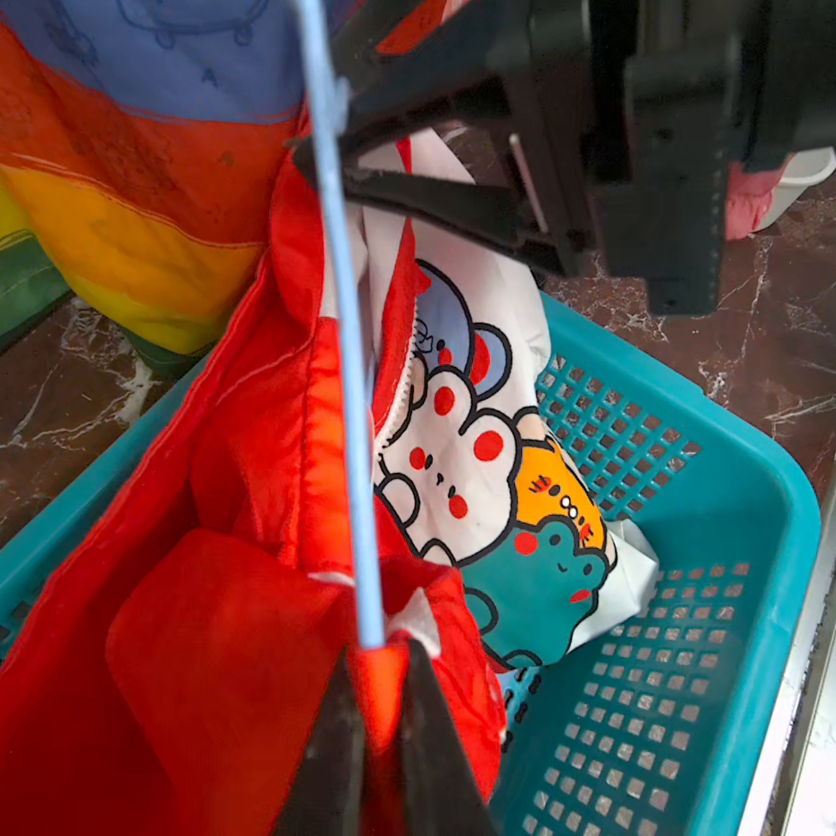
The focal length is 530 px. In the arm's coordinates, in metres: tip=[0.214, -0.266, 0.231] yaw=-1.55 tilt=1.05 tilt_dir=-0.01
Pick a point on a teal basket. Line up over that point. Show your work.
Teal basket: pixel (636, 725)
Where the gripper would land: (379, 659)
Error right in the picture ≈ 0.120 m
Error up in the picture ≈ -0.007 m
Picture right, in the arm's axes = (cos(yaw), sin(yaw)) = (cos(-1.55), sin(-1.55)) = (0.021, -1.000)
Picture up, in the arm's axes = (-sin(yaw), cos(yaw)) = (1.000, 0.021)
Move = error right × picture right + error up × picture up = 0.120 × (0.021, -1.000) + (-0.007) × (1.000, 0.021) = (-0.004, -0.120) m
Target = tip + move = (0.214, -0.266) + (-0.004, -0.120) = (0.210, -0.386) m
Distance to move = √((-0.004)² + (-0.120)²) = 0.120 m
Lined up before the move (within 0.02 m)? 0.120 ≥ 0.02, so no
